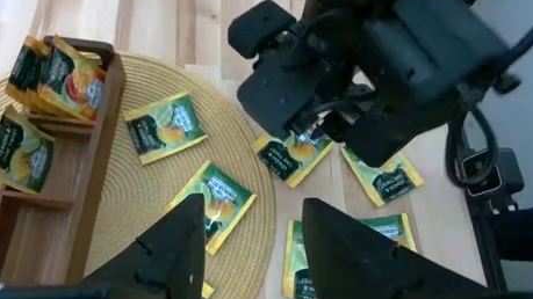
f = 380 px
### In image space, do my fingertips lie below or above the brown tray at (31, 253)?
above

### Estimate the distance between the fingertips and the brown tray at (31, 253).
~0.317 m

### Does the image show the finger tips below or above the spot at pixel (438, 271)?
above

